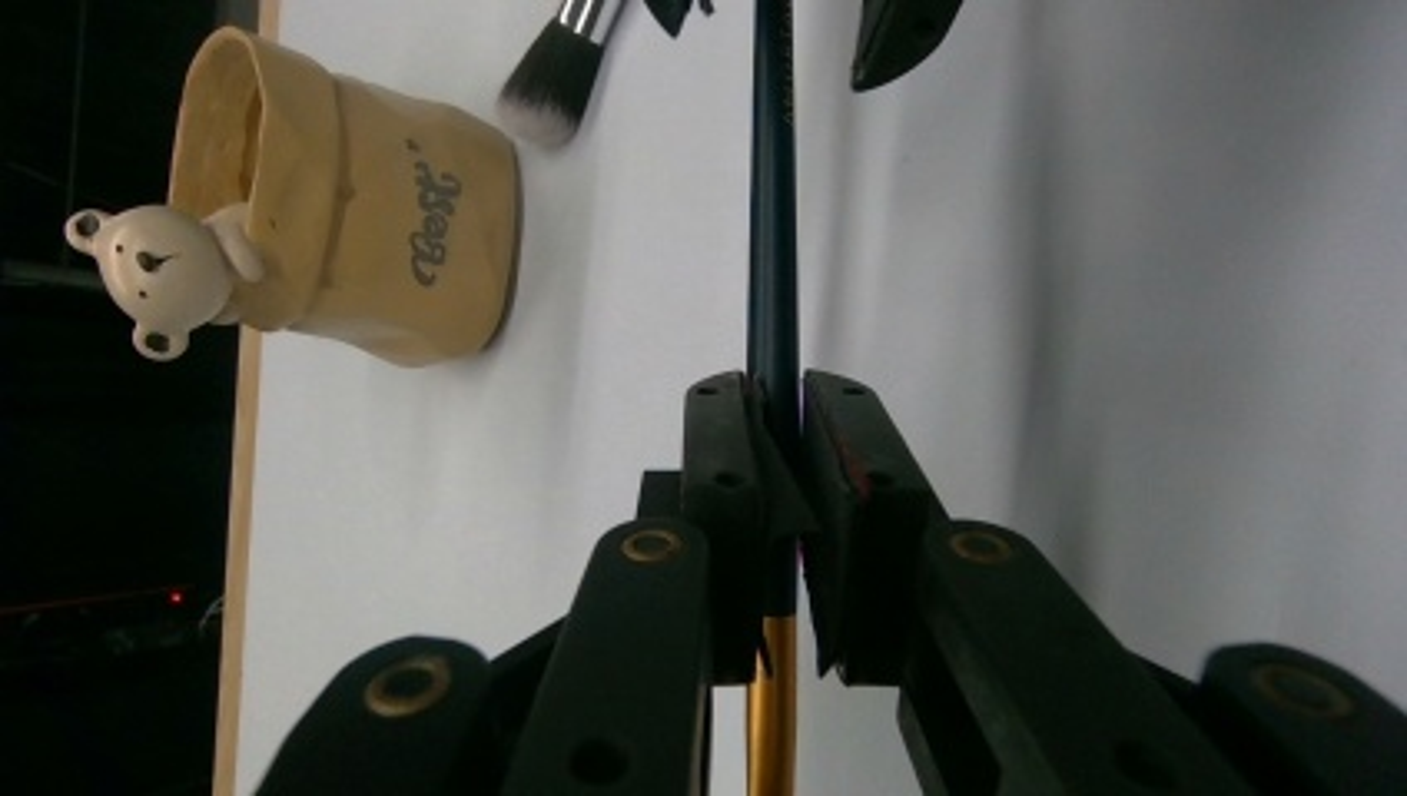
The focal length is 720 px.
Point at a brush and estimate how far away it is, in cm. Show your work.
Pixel: (545, 94)
Endpoints: (533, 51), (596, 82)
Size in pixels = sqrt((596 - 533)^2 + (82 - 51)^2) = 70 px
Actual size ≈ 1.9 cm
Distance from the camera = focal length * actual size / size in pixels = 720 * 1.9 / 70 = 19.5 cm
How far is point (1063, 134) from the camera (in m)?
0.129
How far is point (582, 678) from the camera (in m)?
0.054
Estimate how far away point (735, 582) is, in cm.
7.4
